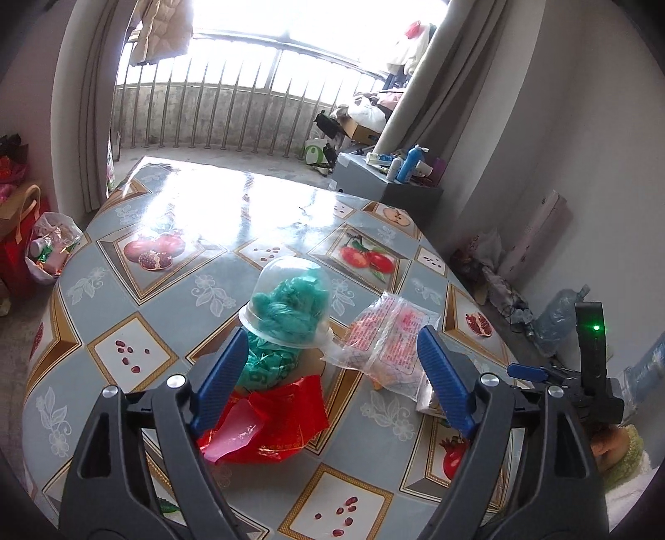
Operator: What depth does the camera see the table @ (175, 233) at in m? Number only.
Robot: 0.290
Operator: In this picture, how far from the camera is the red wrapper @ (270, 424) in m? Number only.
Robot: 0.143
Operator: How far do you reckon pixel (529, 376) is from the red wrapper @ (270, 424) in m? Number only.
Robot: 0.295
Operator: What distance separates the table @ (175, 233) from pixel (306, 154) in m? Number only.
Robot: 2.080
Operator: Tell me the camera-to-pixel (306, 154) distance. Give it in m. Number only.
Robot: 2.144
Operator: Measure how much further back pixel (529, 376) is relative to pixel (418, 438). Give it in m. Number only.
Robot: 0.040
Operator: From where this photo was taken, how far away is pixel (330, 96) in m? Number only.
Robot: 1.931
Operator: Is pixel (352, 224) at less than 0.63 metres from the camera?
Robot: yes
